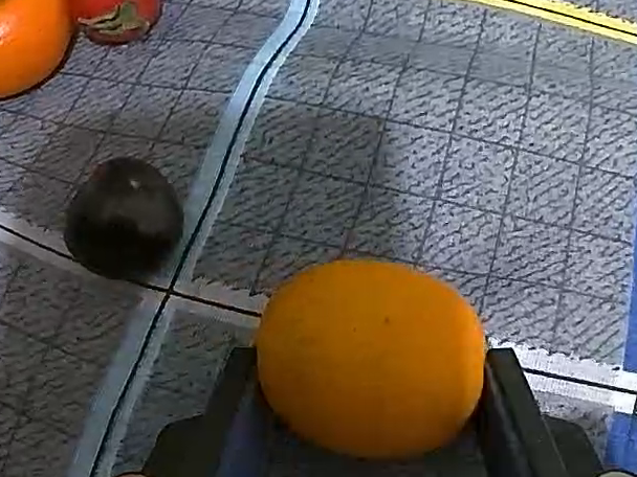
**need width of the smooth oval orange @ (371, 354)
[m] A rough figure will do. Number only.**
0.04

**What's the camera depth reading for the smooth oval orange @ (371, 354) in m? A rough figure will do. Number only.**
0.10

